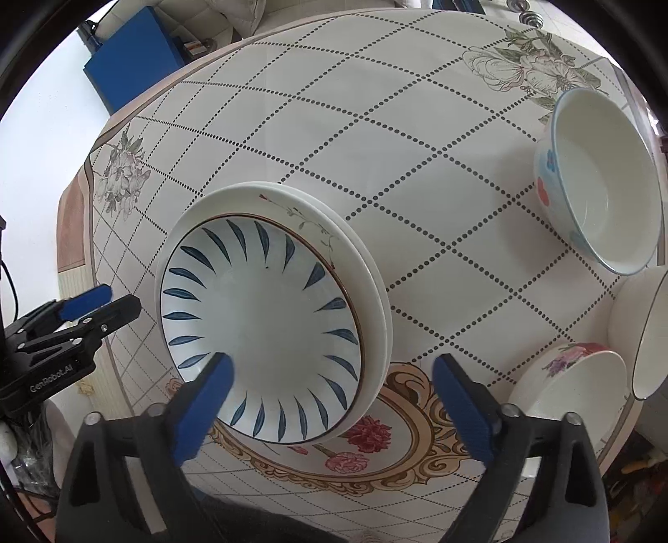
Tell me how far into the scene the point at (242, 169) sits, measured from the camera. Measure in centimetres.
Around 19.6 centimetres.
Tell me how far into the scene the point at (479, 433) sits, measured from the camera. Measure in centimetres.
Around 6.2 centimetres.
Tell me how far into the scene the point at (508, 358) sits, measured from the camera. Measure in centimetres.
Around 16.0 centimetres.
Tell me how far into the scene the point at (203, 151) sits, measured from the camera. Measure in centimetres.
Around 20.6 centimetres.
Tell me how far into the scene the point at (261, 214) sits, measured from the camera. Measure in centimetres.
Around 14.9 centimetres.
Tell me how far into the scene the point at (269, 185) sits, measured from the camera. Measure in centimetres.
Around 15.3 centimetres.
